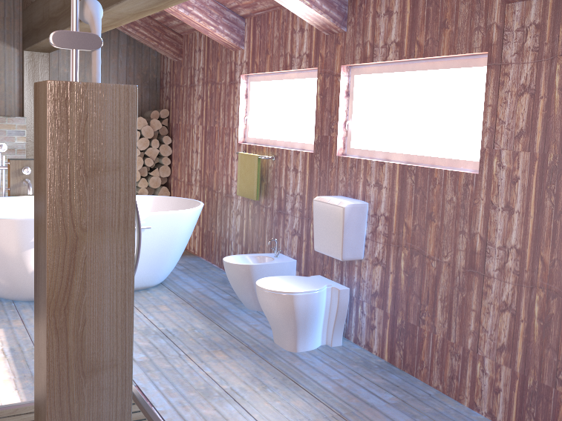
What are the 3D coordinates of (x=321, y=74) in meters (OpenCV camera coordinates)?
(0.28, -0.92, 4.44)

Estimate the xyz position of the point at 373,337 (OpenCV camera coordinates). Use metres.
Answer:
(0.56, 0.77, 4.02)

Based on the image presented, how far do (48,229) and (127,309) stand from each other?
0.34 m

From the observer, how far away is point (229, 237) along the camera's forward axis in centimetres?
588

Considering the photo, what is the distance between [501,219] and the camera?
3105 millimetres

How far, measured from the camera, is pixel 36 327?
2.05m

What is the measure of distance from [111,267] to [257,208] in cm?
343

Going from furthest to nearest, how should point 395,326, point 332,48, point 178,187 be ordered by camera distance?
1. point 178,187
2. point 332,48
3. point 395,326

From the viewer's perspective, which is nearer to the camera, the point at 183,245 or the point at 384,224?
the point at 384,224

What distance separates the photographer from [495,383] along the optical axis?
3.18 meters

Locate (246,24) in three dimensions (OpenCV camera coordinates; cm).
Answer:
(-29, -155, 546)

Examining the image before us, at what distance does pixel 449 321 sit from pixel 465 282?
245 mm

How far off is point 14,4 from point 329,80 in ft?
13.2

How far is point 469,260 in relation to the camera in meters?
3.29

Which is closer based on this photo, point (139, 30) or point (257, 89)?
point (257, 89)

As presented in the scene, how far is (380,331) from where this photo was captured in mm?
3954

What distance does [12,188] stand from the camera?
549cm

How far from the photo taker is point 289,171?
16.0 ft

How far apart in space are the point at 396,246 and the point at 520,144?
104 cm

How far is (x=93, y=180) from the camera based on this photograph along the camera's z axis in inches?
73.9

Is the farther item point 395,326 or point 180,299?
point 180,299

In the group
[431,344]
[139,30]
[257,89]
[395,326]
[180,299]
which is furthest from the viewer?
[139,30]

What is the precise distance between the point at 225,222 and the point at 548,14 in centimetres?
365
